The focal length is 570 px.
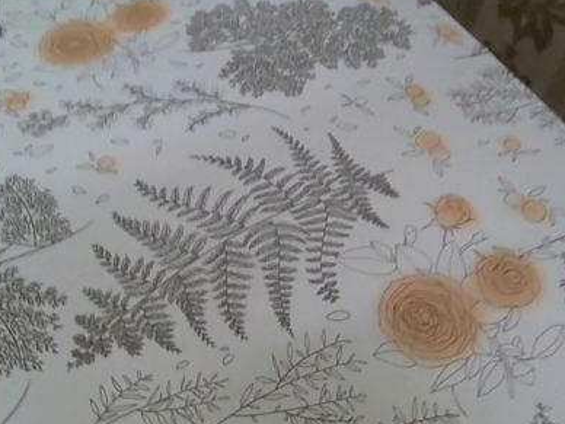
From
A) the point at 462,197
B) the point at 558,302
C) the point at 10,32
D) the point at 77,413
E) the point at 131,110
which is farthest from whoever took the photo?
the point at 10,32

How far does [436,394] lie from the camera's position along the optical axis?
20.5cm

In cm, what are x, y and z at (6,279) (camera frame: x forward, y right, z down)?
(22.6, -11.0, 2.7)

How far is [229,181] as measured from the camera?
26.3 centimetres

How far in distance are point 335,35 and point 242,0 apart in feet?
0.207

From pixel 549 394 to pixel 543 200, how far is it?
0.096 meters

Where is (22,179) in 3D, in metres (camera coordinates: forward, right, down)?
(0.258, -0.117, -0.014)

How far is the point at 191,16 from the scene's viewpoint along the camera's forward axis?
0.337 metres

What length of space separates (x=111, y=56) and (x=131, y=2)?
5.1cm

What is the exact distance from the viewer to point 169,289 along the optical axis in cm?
22.7

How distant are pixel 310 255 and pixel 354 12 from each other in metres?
0.179

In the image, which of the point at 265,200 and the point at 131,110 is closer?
the point at 265,200

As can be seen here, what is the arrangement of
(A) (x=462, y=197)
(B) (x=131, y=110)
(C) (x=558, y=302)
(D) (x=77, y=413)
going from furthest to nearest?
(B) (x=131, y=110) → (A) (x=462, y=197) → (C) (x=558, y=302) → (D) (x=77, y=413)

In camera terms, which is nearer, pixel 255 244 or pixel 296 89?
pixel 255 244

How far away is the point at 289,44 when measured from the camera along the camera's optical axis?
32.6 cm

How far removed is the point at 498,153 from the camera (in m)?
0.281

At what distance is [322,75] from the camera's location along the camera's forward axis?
1.019 feet

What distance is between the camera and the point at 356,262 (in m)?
0.239

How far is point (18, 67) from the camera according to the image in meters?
0.303

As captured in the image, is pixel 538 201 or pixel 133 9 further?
pixel 133 9

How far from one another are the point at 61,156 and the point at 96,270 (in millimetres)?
67

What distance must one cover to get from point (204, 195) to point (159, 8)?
0.145 m

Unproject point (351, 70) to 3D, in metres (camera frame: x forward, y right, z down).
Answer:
(0.314, 0.038, -0.077)
